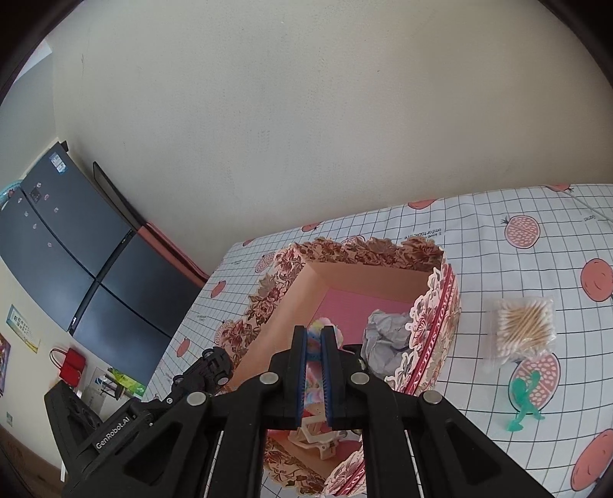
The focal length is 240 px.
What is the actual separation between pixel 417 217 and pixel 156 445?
1.480 ft

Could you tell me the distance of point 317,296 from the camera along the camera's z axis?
1.288 feet

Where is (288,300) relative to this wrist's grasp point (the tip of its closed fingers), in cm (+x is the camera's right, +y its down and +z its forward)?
(-3.5, 1.0, 22.4)

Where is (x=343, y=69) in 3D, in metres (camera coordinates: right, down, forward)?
(0.059, -0.369, 0.311)

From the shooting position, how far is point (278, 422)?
2.53 inches

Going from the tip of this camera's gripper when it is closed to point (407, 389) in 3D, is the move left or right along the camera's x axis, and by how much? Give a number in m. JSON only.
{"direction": "right", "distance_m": 0.071}

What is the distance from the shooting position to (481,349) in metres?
0.201

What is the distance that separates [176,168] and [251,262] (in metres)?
0.525

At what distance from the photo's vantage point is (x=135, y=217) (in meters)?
1.267

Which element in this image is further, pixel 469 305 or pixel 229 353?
pixel 229 353

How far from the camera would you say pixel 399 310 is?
0.299 m

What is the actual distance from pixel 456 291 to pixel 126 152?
1349mm

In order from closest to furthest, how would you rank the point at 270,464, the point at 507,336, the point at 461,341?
1. the point at 270,464
2. the point at 507,336
3. the point at 461,341

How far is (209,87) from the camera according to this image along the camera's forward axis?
1.387 ft

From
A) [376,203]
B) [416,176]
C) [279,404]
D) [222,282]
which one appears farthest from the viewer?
[222,282]

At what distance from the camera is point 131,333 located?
111.5 centimetres

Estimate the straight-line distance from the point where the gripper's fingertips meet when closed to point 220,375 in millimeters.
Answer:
106

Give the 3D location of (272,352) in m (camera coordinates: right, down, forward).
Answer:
(-0.058, 0.124, 0.341)

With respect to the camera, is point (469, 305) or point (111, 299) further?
point (111, 299)

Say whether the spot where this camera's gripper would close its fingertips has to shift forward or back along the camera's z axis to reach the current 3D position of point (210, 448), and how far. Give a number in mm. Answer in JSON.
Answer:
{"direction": "back", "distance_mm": 77}

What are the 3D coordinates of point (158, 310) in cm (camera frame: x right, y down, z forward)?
(-99.6, 25.8, 128.9)

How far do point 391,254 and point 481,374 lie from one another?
170mm

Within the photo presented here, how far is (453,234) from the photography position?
321mm

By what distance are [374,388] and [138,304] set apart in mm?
1572

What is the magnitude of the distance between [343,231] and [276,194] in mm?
280

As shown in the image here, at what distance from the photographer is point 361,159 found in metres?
0.468

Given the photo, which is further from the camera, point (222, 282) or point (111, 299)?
point (111, 299)
